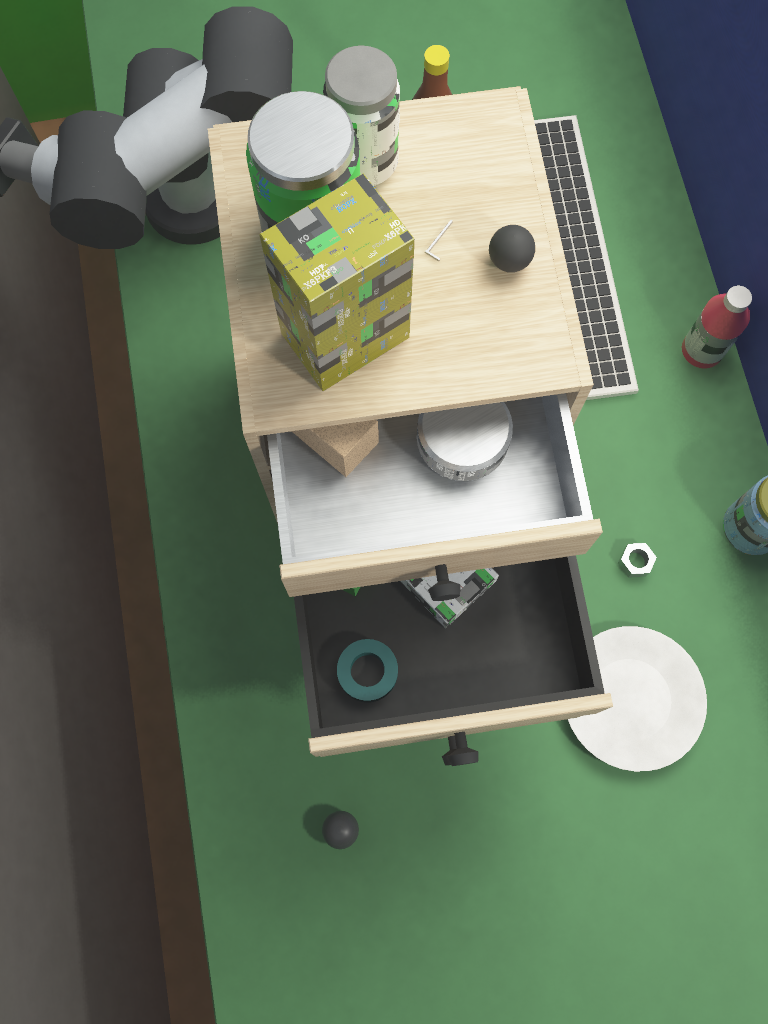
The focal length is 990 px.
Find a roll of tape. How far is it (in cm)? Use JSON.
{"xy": [361, 651], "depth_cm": 93.0}
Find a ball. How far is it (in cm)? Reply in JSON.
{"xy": [340, 829], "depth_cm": 112.9}
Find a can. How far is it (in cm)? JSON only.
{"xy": [465, 440], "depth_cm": 87.8}
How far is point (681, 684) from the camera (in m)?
1.206
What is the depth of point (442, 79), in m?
1.223
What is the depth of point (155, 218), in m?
1.361
